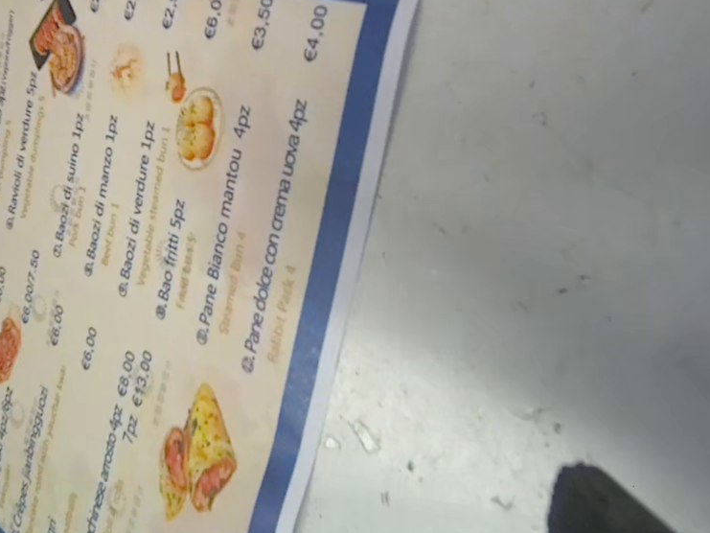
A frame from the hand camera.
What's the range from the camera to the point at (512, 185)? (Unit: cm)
14.6
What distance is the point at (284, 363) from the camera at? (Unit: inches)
7.0
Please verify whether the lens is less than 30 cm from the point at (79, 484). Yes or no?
Yes.
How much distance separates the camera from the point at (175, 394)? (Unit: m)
0.195
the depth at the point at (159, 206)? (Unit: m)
0.190
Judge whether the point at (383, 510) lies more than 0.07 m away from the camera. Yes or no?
Yes.
